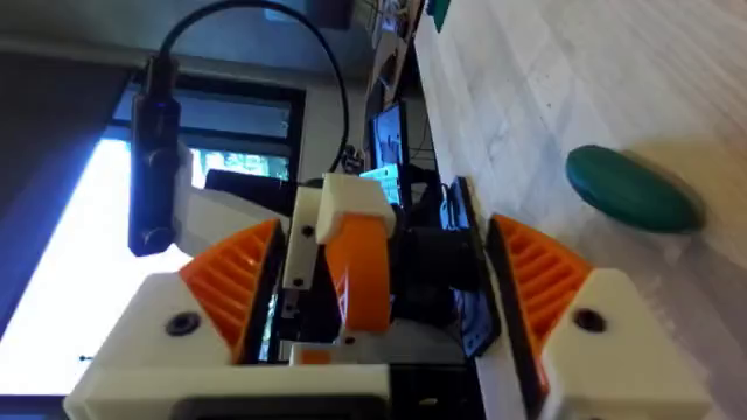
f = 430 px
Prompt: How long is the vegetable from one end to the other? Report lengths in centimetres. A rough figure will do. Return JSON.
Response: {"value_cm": 8}

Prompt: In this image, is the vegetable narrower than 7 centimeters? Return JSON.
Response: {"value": true}

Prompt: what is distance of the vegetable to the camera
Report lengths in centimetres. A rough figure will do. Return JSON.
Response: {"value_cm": 21}

